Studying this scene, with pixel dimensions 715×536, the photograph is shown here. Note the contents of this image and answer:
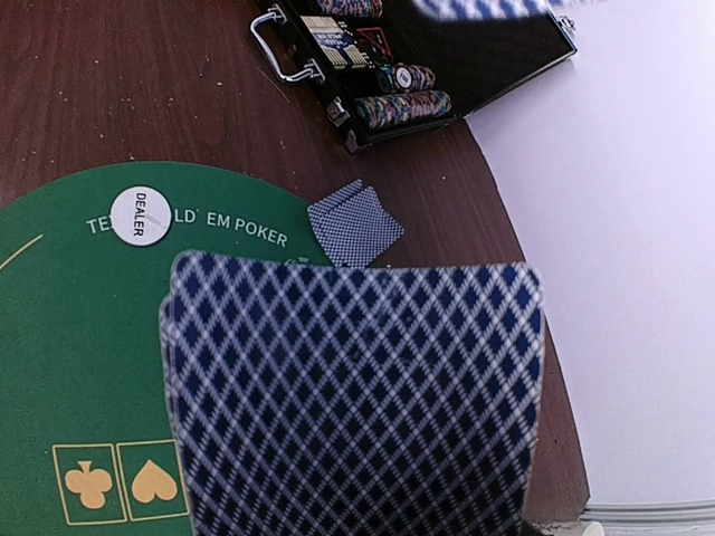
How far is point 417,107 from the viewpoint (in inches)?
17.08

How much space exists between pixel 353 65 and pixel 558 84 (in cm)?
31.0

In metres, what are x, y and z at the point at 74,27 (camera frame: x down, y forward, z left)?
(-0.229, 0.240, 0.278)

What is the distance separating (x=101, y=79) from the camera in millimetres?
251

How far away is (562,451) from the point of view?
0.486 metres

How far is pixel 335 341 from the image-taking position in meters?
0.051

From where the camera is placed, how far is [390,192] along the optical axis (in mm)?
419

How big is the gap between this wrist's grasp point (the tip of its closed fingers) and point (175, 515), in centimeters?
20.2

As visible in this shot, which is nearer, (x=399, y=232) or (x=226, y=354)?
(x=226, y=354)

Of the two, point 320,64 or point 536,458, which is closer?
point 320,64

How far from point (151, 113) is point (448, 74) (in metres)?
0.407

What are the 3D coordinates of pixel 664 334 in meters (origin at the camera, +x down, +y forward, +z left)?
(0.099, 0.418, -0.433)

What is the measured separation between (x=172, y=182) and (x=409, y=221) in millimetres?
255

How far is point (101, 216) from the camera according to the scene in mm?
229

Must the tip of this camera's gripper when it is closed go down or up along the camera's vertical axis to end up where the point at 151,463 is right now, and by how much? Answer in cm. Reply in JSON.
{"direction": "down", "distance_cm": 7.8}

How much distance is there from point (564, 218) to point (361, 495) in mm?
562

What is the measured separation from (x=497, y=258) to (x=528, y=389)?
0.493m

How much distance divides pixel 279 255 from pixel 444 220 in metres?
0.233

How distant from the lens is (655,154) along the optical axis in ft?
1.283

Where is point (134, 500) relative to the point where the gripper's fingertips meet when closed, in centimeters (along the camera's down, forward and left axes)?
(10.1, 9.3, 15.2)

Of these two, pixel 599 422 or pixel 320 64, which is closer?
pixel 320 64

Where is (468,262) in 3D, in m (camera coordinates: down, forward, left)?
(-0.003, 0.466, -0.134)

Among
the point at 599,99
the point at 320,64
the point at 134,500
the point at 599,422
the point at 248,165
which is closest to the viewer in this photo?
the point at 134,500

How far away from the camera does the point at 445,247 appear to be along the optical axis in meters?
0.448

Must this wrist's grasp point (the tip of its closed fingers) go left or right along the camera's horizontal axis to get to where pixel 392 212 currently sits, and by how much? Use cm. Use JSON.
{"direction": "right", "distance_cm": 3.1}

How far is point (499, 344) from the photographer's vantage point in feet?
0.169

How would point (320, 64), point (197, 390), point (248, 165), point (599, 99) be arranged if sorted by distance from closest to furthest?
point (197, 390) → point (248, 165) → point (320, 64) → point (599, 99)
